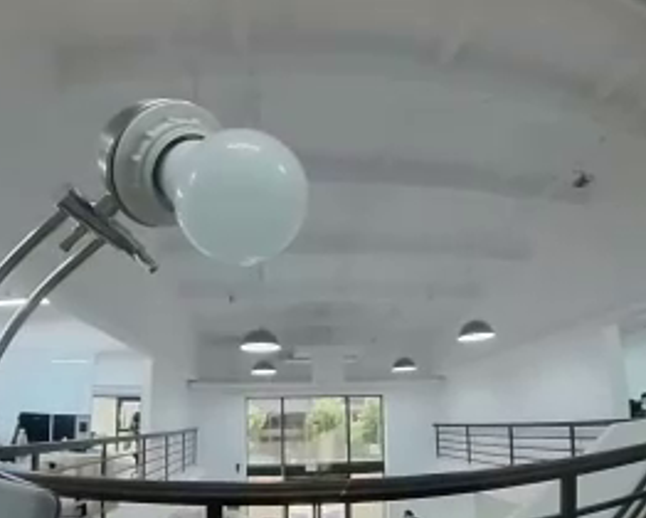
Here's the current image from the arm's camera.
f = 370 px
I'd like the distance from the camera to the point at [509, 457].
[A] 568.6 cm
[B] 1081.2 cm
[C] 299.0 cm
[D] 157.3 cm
[A]
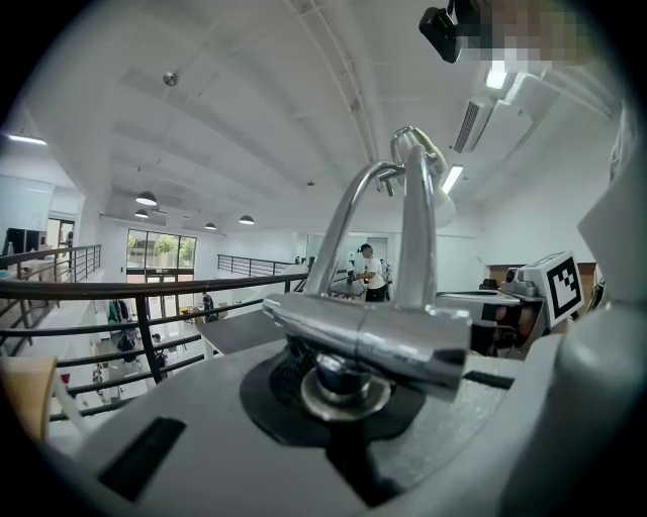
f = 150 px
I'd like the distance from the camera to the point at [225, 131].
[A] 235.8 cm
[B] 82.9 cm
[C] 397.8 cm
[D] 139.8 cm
[A]
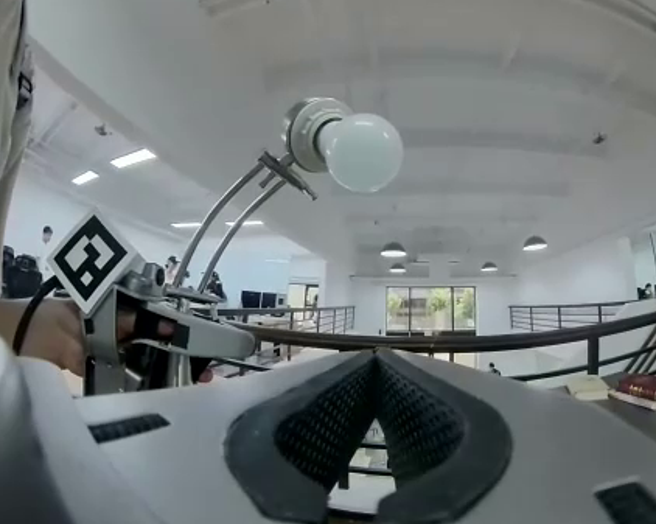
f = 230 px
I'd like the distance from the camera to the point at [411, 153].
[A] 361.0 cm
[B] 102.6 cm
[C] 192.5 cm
[A]
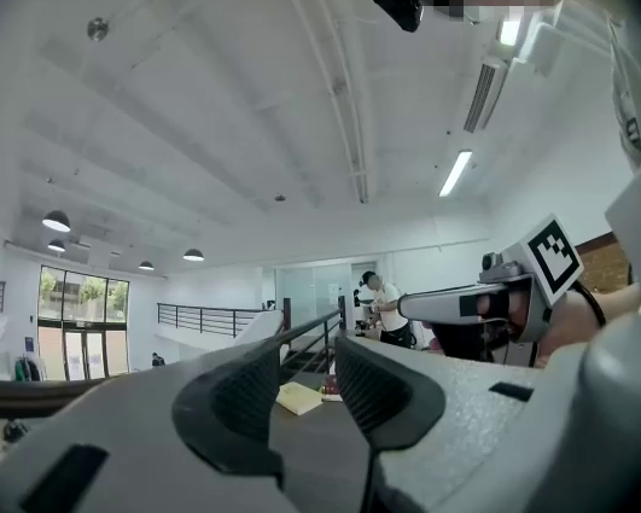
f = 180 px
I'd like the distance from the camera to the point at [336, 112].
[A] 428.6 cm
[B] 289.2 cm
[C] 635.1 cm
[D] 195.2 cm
[D]
